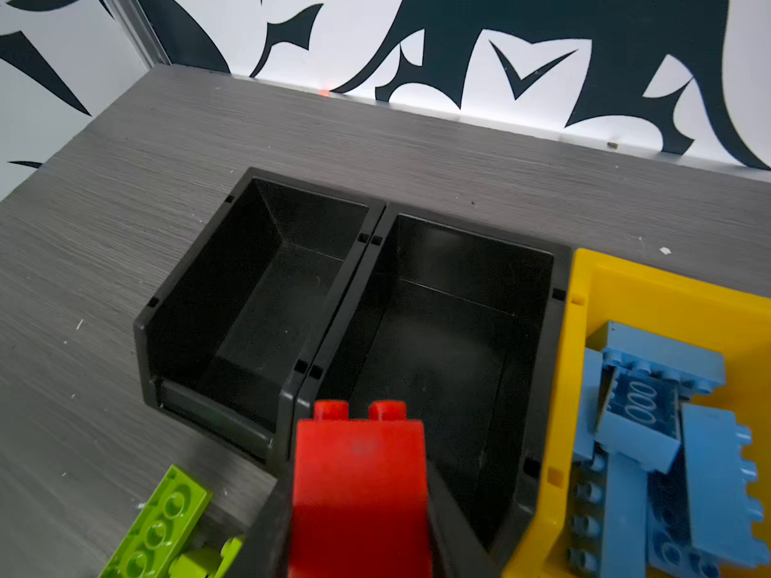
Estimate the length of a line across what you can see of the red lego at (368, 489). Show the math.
Actual size: about 3.1 cm
Endpoints: (293, 489), (427, 489)
Apparent size = 427 - 293 = 134 px
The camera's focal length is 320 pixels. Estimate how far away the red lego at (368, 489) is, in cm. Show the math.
Depth = focal length * actual size / apparent size = 320 * 3.1 / 134 = 7.4 cm
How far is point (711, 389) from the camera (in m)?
0.19
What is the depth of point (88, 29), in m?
0.49
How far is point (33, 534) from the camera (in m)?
0.23
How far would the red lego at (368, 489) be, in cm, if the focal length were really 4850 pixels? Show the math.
Depth = focal length * actual size / apparent size = 4850 * 3.1 / 134 = 112.2 cm
